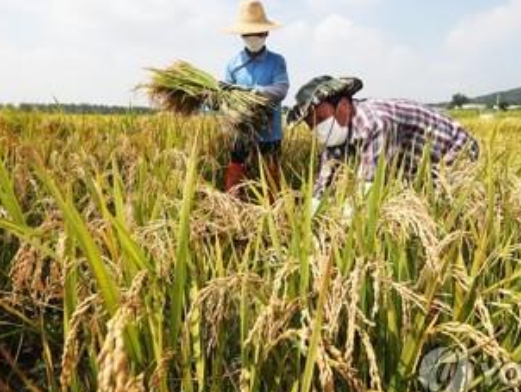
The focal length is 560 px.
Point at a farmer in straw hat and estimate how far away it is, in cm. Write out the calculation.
Pixel: (264, 83)
Edges: (235, 192), (257, 0)
Apparent size = sqrt((257 - 235)^2 + (192 - 0)^2) = 193 px
Actual size ≈ 129.7 cm
Depth = focal length * actual size / apparent size = 560 * 129.7 / 193 = 376.3 cm
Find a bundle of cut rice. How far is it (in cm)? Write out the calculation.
Pixel: (207, 95)
Edges: (150, 80), (268, 116)
Apparent size = sqrt((268 - 150)^2 + (116 - 80)^2) = 123 px
Actual size ≈ 77.4 cm
Depth = focal length * actual size / apparent size = 560 * 77.4 / 123 = 352.4 cm
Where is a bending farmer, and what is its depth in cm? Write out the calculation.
Pixel: (375, 130)
Edges: (288, 114), (477, 151)
Apparent size = sqrt((477 - 288)^2 + (151 - 114)^2) = 193 px
Actual size ≈ 98.3 cm
Depth = focal length * actual size / apparent size = 560 * 98.3 / 193 = 285.2 cm
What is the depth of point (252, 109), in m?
3.413
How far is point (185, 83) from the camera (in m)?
3.551
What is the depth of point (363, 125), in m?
2.790
